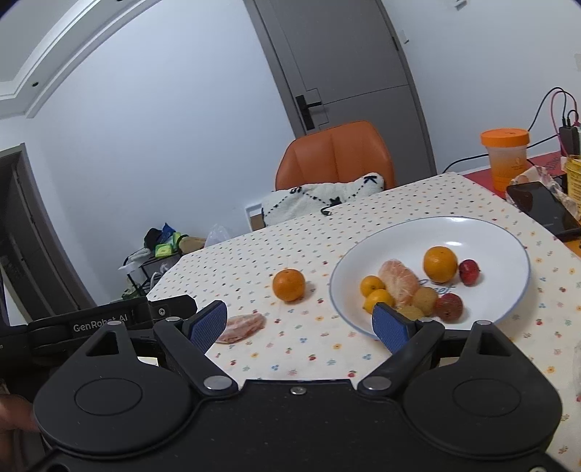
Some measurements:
Q: How far does the camera sit from the surface at [342, 83]? Answer in a sentence.
A: The surface at [342, 83] sits about 1513 millimeters away.
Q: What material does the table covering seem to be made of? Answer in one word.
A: Fabric
Q: Can you tell how far the plate near [508, 239] is from the camera? Answer in a sentence.
A: That's 220 millimeters.
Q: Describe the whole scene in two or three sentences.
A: A black gripper reaches over a table covered with a small floral print, where a white bowl holds several round, fruit-like items. An orange round fruit and a pinkish oval piece lie on the cloth outside the bowl. Behind the table are an orange-brown chair, pale walls and a grey door.
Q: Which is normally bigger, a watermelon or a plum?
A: A watermelon is normally much bigger than a plum.
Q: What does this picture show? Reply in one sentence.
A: It shows a black gripper in front of a table with a bowl of fruit-like items in a room.
Q: Quick one: depth of the segment near [242, 326]? Tell me briefly.
A: Approximately 293 millimeters.
Q: What is the distance between the camera and the surface at [94, 102]? Tell me briefly.
A: Approximately 1526 millimeters.
